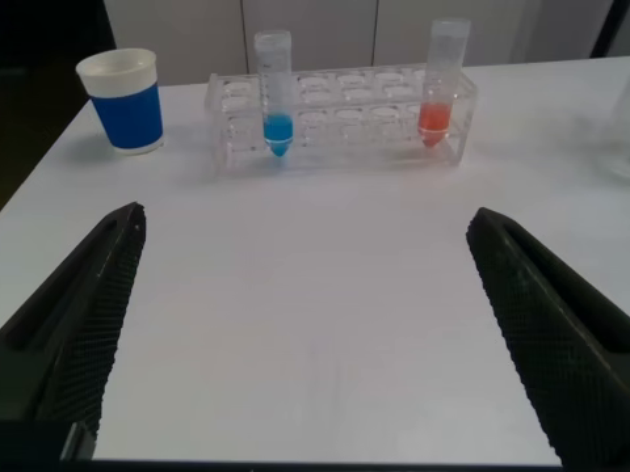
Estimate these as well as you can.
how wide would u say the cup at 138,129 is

64mm

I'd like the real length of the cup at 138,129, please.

107mm

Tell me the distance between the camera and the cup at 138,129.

441mm

